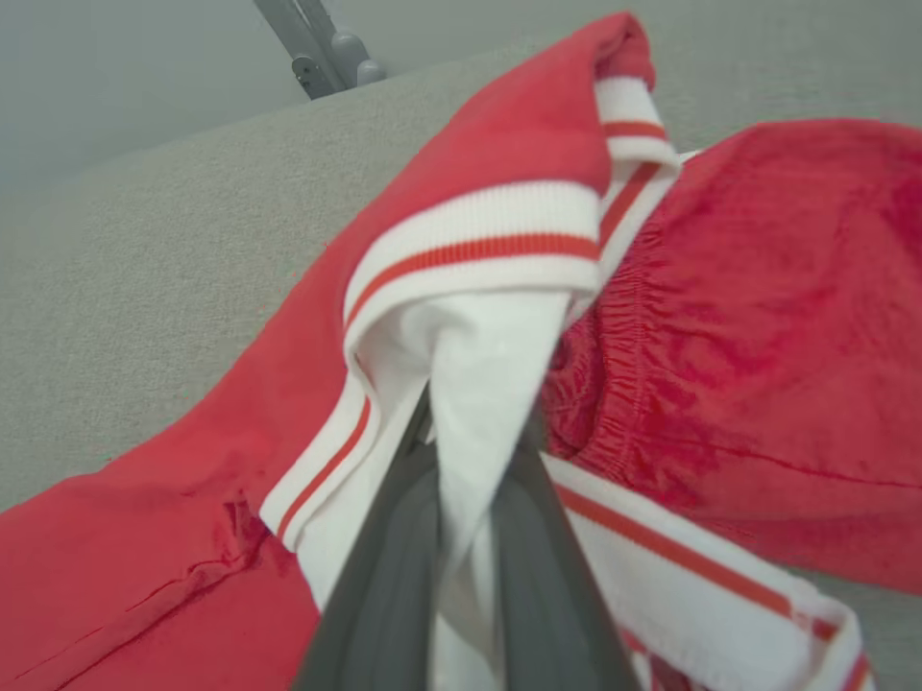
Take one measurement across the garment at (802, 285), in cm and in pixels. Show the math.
True size: about 16.5 cm
Opposite edges: (802, 122), (802, 566)
Size in the image = 566 - 122 = 444 px
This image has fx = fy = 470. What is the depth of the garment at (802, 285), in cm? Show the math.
Depth = focal length * true size / size in the image = 470 * 16.5 / 444 = 17.5 cm
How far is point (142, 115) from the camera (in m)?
0.662
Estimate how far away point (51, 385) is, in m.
0.304
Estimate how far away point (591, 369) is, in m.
0.174
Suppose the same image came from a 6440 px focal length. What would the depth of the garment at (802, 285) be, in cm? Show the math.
Depth = focal length * true size / size in the image = 6440 * 16.5 / 444 = 239.3 cm
